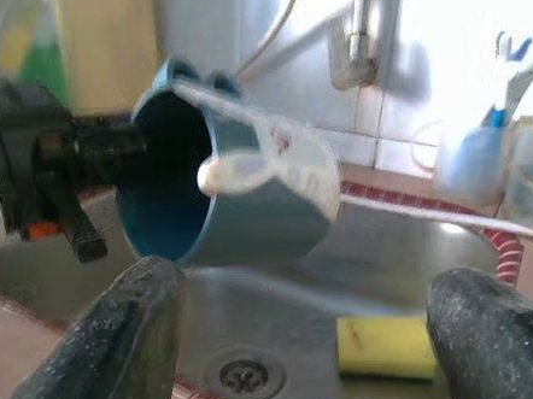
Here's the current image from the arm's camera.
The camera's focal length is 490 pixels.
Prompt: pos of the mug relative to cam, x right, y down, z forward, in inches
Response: [-0.5, -1.0, 7.3]

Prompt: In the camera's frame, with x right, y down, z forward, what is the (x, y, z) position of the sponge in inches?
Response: [4.6, 3.8, 19.8]

